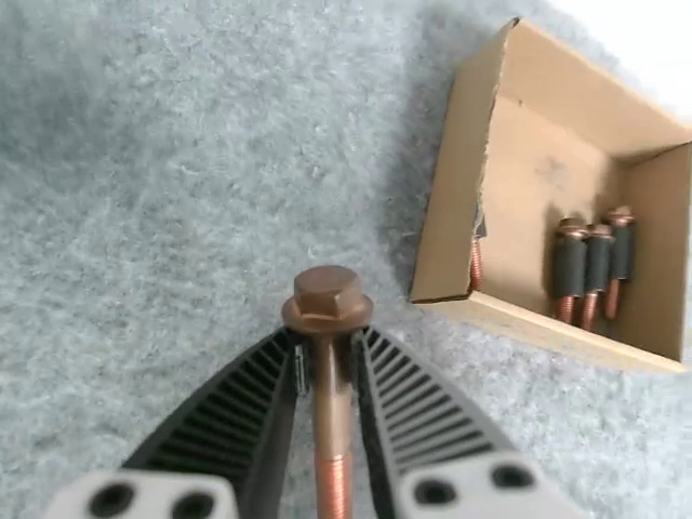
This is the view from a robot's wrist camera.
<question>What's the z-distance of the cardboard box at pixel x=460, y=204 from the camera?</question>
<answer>I'd estimate 242 mm.</answer>
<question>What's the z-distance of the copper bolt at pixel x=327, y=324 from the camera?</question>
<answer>I'd estimate 107 mm.</answer>
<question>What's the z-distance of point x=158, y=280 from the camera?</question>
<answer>I'd estimate 213 mm.</answer>
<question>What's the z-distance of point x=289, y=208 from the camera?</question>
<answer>I'd estimate 243 mm.</answer>
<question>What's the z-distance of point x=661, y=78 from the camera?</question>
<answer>I'd estimate 375 mm.</answer>
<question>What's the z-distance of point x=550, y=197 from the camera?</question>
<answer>I'd estimate 315 mm.</answer>
